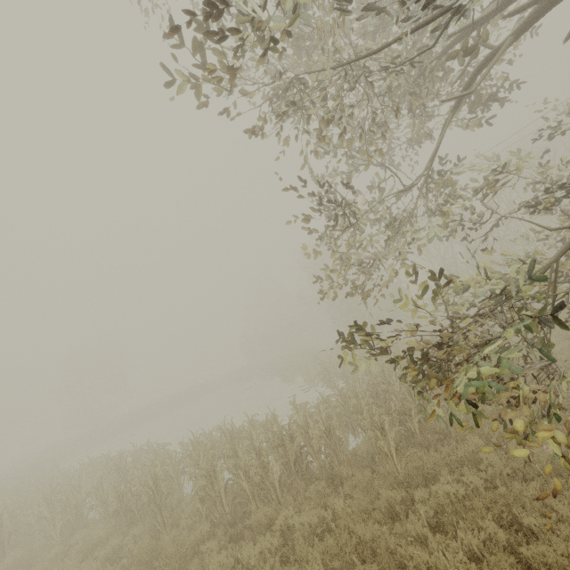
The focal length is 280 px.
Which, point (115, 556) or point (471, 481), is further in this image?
point (115, 556)

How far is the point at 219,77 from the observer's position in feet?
9.68

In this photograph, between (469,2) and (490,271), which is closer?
(469,2)

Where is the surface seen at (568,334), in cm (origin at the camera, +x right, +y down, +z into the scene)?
(1071, 187, 1076)

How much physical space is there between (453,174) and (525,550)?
23.1 ft

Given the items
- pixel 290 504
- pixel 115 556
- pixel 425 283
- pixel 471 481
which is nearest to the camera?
pixel 425 283

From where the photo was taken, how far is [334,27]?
3.31m

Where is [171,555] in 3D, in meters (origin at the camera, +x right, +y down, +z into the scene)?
(-2.56, 6.10, 6.43)

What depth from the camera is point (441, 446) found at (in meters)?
7.49

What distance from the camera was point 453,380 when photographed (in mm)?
3355

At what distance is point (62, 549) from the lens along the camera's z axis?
917cm

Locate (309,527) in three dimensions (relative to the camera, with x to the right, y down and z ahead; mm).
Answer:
(520, 5156, 6055)

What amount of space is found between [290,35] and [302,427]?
8.34m

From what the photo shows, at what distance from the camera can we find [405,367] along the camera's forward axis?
484cm

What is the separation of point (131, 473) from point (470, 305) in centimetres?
1392

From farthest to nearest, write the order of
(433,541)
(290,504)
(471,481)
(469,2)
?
(290,504) → (471,481) → (433,541) → (469,2)

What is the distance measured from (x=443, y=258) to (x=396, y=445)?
60.0ft

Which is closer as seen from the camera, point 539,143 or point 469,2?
point 469,2

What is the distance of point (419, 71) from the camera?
5785 millimetres
